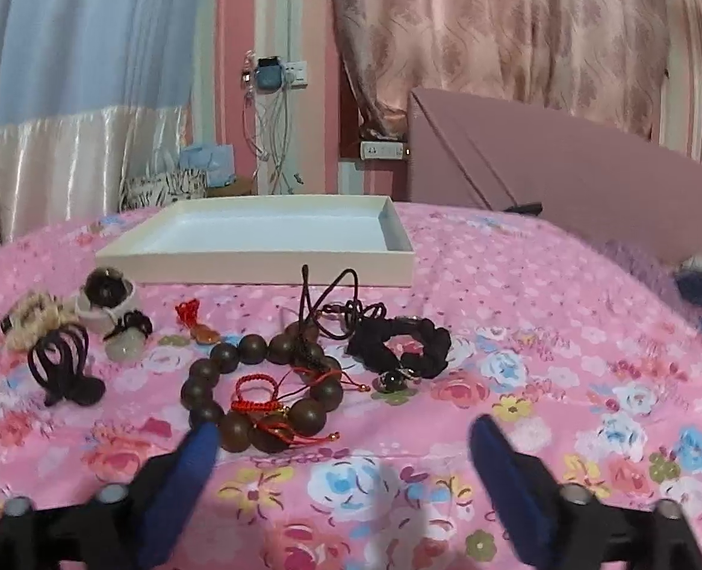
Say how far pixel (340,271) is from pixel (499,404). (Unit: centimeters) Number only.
18
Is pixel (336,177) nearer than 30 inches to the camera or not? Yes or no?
no
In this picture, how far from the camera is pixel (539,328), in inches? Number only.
11
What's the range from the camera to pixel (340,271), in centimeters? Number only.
33
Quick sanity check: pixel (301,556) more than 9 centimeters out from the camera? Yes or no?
yes
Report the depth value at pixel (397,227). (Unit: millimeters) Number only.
426
